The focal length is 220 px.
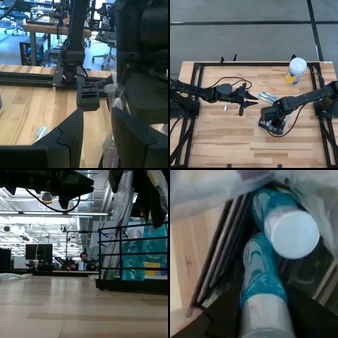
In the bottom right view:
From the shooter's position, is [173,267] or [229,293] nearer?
[229,293]

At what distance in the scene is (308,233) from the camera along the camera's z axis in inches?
4.11

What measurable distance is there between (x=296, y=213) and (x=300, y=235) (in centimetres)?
1.0

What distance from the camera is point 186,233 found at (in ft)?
0.705

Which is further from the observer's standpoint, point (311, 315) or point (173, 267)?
point (173, 267)

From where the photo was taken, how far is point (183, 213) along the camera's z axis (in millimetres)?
212

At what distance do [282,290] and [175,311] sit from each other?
0.589ft

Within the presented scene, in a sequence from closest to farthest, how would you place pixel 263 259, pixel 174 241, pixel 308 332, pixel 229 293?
pixel 308 332
pixel 229 293
pixel 263 259
pixel 174 241

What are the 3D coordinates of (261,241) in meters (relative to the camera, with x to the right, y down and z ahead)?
(0.004, -0.008, 0.141)

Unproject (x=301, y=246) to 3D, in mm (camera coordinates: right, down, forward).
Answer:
(22, -3, 106)

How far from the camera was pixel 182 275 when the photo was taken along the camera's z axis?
0.226 meters

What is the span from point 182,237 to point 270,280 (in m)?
0.144

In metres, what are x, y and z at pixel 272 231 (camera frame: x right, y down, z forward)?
(0.008, -0.010, 0.103)

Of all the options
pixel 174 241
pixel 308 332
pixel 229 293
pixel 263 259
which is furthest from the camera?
pixel 174 241

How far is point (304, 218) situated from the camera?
0.337ft

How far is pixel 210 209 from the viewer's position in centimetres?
20.7

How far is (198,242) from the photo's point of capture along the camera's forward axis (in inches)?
8.47

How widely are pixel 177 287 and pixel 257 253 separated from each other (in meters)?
0.138

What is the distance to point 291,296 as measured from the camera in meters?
0.092

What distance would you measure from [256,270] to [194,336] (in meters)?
0.056

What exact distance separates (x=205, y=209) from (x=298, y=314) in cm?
15.5

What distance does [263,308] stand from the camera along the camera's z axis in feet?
0.265

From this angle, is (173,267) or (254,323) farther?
(173,267)
